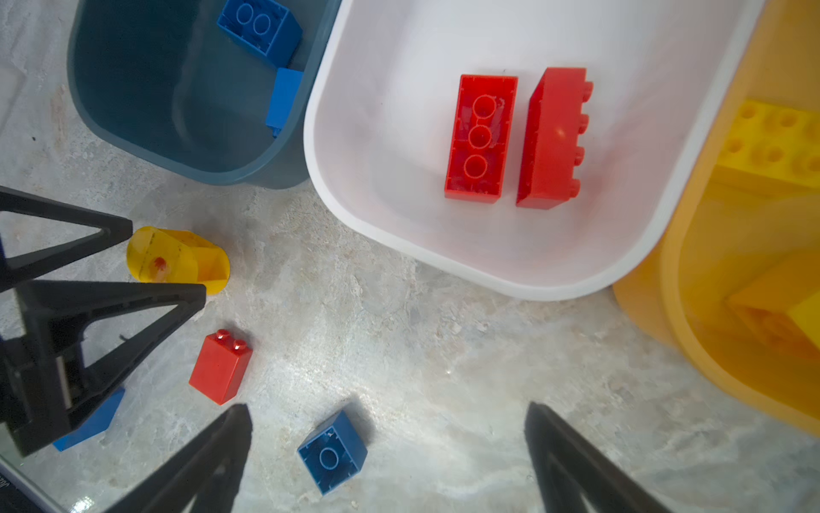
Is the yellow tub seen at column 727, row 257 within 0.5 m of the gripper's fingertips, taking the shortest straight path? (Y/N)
Y.

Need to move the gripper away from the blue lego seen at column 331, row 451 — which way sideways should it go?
right

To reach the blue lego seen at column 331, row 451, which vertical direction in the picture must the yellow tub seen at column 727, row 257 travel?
down

